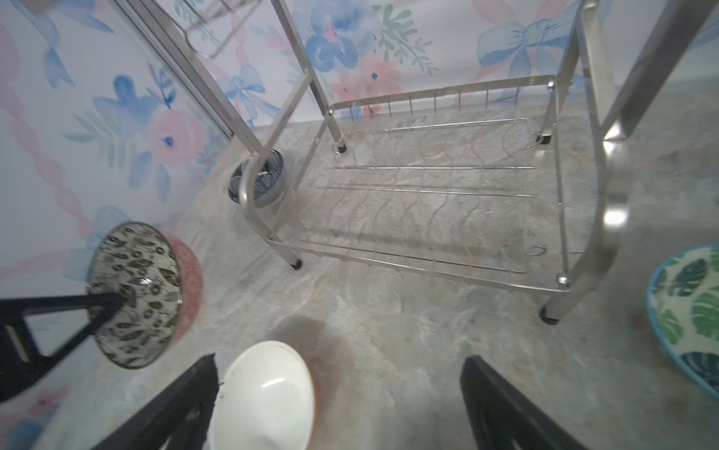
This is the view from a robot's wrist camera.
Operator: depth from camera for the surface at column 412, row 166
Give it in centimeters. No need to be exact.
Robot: 41 cm
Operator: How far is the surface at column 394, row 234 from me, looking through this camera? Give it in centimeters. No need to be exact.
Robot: 36 cm
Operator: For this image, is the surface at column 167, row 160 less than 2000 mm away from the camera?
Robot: yes
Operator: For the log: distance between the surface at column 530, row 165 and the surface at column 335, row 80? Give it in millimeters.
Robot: 371 mm
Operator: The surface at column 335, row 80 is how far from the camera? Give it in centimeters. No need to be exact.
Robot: 51 cm
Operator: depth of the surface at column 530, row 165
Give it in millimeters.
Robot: 337 mm
